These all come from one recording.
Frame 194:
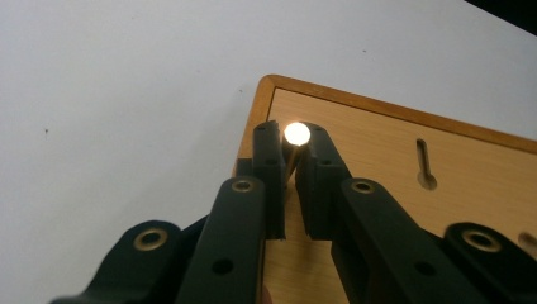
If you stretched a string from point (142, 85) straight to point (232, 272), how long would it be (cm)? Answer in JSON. {"estimate_cm": 15.8}
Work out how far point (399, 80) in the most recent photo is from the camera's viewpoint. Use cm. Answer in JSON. {"estimate_cm": 20.7}
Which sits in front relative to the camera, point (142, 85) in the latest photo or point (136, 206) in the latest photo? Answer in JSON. {"estimate": "point (136, 206) in the latest photo"}
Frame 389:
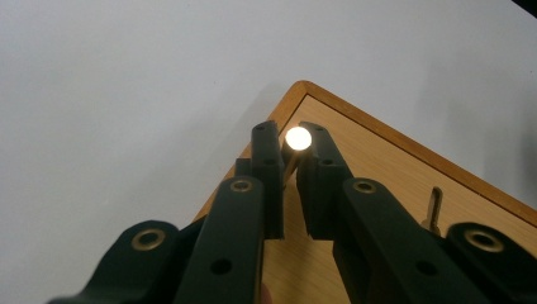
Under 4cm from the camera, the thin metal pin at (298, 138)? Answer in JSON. {"estimate": false}
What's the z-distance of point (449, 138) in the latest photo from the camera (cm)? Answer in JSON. {"estimate_cm": 19.5}
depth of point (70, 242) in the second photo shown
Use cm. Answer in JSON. {"estimate_cm": 10.1}
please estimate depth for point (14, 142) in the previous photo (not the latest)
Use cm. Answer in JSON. {"estimate_cm": 14.4}
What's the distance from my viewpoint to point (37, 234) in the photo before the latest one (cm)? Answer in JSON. {"estimate_cm": 12.4}
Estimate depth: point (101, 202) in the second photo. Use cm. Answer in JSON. {"estimate_cm": 11.0}
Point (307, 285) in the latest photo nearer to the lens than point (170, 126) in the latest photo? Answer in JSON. {"estimate": true}
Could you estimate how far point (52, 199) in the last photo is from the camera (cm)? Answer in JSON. {"estimate_cm": 10.5}
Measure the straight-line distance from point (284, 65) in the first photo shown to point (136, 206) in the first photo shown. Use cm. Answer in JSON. {"estimate_cm": 13.4}
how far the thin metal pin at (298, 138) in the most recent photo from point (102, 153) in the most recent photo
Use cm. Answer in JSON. {"estimate_cm": 8.5}
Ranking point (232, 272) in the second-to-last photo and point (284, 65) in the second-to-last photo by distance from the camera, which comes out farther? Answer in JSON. {"estimate": "point (284, 65) in the second-to-last photo"}
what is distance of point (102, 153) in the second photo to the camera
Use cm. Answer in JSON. {"estimate_cm": 11.8}
